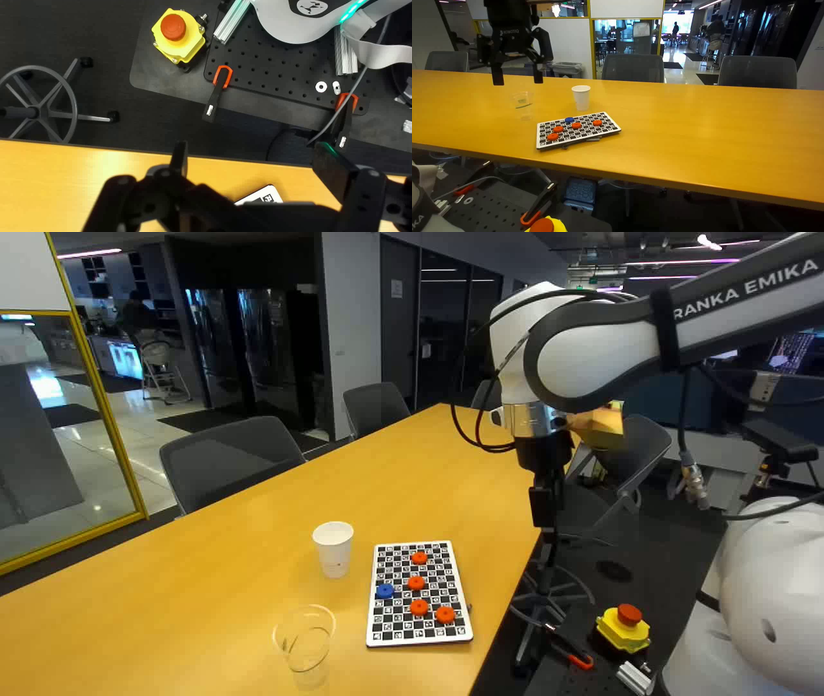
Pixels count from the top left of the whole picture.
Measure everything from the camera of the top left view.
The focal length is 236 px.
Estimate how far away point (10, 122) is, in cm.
157.8
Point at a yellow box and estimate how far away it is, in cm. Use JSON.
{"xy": [188, 39], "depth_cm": 37.9}
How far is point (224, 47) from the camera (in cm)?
43.9
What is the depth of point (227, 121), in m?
1.427
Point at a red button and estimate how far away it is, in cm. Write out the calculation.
Pixel: (173, 27)
Endpoints: (173, 14), (173, 41)
Size in the image = 41 - 14 = 27 px
Real size ≈ 3.9 cm
Distance = focal length * real size / size in the image = 236 * 3.9 / 27 = 34.1 cm
